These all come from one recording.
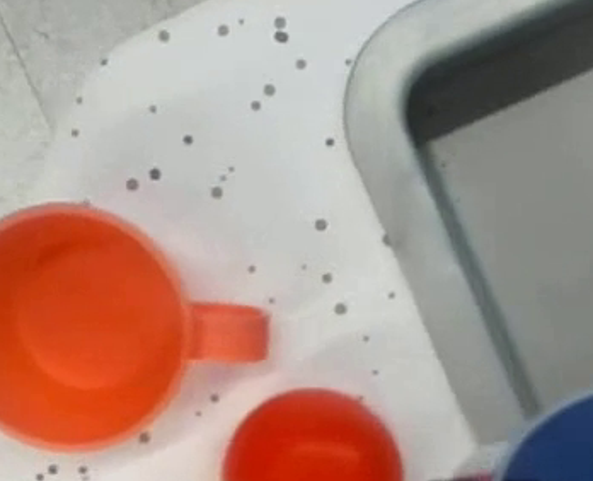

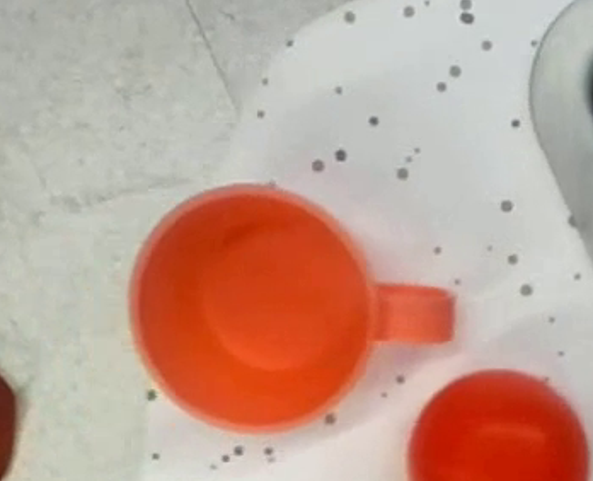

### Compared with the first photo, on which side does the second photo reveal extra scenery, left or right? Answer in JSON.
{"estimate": "left"}

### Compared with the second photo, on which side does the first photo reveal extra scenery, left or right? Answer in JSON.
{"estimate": "right"}

